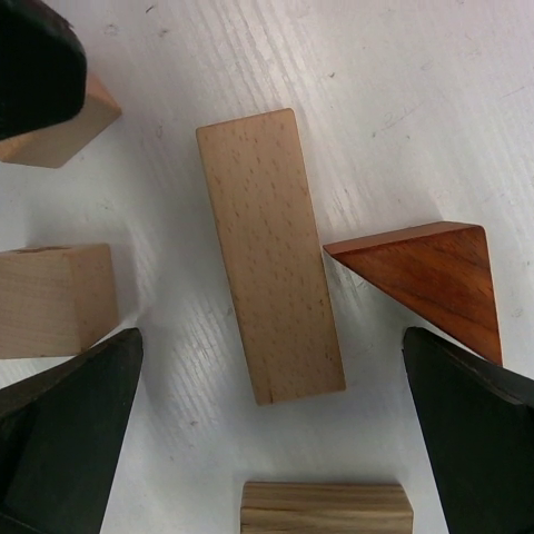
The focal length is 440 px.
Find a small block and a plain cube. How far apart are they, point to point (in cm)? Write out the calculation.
Small block: pixel (49, 147), depth ~ 12.7 cm
Plain cube: pixel (41, 300), depth ~ 12.3 cm
Difference in the image plane ~ 4.5 cm
Depth difference = 12.7 - 12.3 = 0.4 cm
Total distance = sqrt(difference in the image plane**2 + depth difference**2) = sqrt(4.5**2 + 0.4**2) = 4.5 cm
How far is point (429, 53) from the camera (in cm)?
13.8
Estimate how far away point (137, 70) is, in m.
0.140
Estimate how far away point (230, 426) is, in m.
0.159
